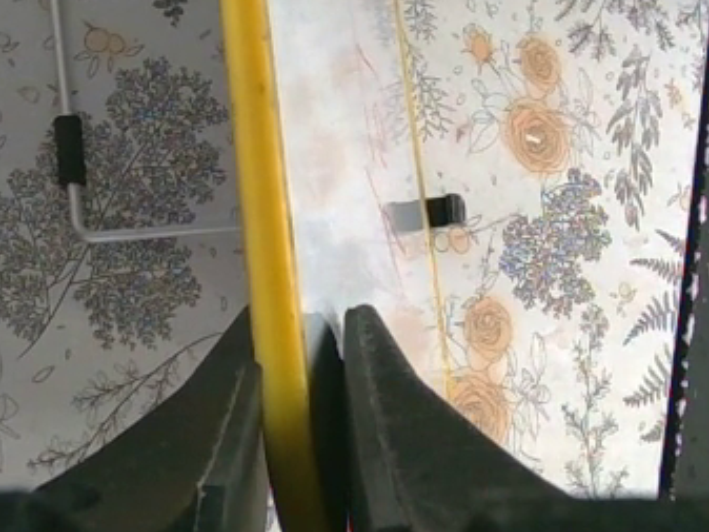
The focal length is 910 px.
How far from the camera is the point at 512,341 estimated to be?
0.428m

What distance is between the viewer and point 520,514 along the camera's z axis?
0.037 metres

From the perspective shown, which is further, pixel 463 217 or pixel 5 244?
pixel 463 217

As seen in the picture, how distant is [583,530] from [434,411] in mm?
66

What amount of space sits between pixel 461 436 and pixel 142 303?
0.270m

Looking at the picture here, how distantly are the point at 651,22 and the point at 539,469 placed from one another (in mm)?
267

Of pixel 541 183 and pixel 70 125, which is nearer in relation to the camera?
pixel 70 125

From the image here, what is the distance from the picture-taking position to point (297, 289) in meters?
0.115

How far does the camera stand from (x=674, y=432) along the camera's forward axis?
18.38 inches

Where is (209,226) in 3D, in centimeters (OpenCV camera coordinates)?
(-5.9, -1.6, 36.5)

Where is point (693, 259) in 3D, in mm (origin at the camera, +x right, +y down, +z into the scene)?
(183, -4, 496)

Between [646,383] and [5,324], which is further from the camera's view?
[646,383]

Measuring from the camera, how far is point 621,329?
0.462m

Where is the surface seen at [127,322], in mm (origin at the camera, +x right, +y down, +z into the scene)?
(-86, 21, 343)

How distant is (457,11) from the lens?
1.479 ft

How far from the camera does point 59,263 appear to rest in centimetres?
33.5

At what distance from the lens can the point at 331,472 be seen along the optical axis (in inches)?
4.65

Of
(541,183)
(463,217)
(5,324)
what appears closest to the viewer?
(5,324)

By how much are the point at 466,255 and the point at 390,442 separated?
33.9 centimetres

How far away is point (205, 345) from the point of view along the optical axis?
1.168 ft

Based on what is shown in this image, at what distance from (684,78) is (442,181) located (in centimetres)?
19.0

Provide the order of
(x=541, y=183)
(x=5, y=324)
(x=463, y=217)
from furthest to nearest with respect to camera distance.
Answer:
(x=541, y=183) → (x=463, y=217) → (x=5, y=324)

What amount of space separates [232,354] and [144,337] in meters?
0.236
